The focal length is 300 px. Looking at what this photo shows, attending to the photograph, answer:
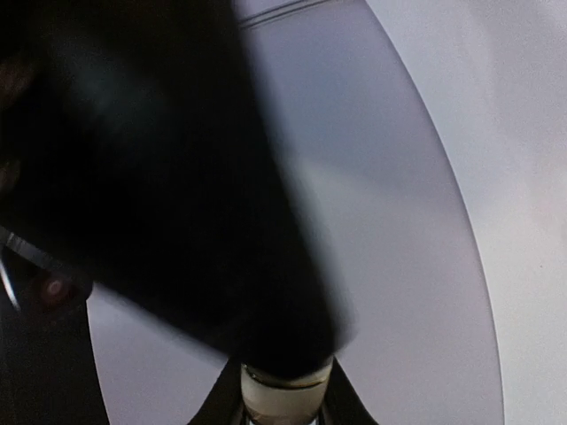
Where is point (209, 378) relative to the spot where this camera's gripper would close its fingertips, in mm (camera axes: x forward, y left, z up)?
(457, 150, -304)

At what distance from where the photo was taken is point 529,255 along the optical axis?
286 millimetres

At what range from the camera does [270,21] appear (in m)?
0.760

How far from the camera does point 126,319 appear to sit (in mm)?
646

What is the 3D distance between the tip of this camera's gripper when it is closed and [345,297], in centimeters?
45.7

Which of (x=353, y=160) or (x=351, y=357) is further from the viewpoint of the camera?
(x=353, y=160)

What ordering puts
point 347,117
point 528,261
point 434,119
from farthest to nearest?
1. point 347,117
2. point 434,119
3. point 528,261

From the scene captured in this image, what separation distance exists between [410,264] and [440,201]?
132mm

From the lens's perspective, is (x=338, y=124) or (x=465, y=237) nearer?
(x=465, y=237)

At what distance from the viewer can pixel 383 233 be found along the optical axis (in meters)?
0.531

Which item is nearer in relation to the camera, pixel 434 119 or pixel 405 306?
pixel 405 306

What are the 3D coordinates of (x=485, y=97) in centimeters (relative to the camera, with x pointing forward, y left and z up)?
(30.5, -25.9, 14.0)

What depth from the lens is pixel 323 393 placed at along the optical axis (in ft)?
0.213

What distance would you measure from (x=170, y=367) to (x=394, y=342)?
47.8 cm

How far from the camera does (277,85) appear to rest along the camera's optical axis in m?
0.688

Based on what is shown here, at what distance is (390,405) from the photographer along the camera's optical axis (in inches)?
17.47

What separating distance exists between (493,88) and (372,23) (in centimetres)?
50.8

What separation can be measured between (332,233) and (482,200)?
0.276 metres

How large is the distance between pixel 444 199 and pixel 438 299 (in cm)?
18.5

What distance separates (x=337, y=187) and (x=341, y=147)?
0.284 ft

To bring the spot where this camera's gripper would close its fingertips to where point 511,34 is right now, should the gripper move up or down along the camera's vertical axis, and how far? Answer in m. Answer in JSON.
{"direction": "up", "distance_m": 0.223}

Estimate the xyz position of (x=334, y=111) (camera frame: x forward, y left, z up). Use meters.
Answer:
(0.625, -0.116, 0.210)

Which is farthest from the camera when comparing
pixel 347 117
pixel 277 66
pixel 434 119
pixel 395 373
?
pixel 277 66

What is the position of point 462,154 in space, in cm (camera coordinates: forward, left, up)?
(43.7, -30.5, 8.9)

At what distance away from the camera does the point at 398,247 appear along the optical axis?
516 mm

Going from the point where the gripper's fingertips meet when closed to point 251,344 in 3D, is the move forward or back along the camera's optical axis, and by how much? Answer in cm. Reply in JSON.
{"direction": "back", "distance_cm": 5.1}

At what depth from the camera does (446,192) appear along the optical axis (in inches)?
20.16
